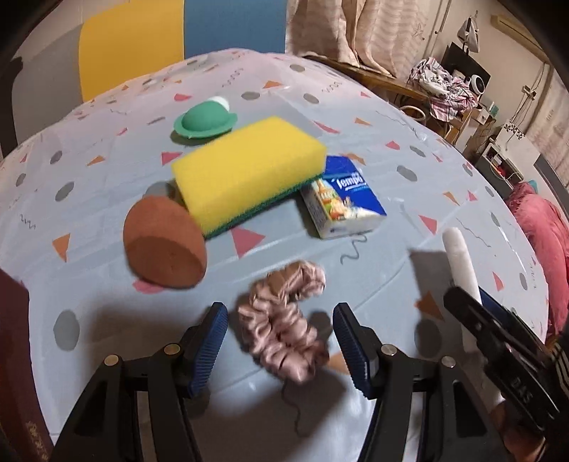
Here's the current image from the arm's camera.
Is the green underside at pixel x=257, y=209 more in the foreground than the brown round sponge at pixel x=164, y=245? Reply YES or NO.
NO.

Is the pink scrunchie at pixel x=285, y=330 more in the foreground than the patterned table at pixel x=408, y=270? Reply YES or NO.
YES.

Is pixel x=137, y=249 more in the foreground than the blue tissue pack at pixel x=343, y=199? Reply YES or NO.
YES.

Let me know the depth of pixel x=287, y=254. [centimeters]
15.2 centimeters.

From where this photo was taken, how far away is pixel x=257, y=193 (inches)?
5.5 inches.

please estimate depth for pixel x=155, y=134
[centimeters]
22.1 centimeters.

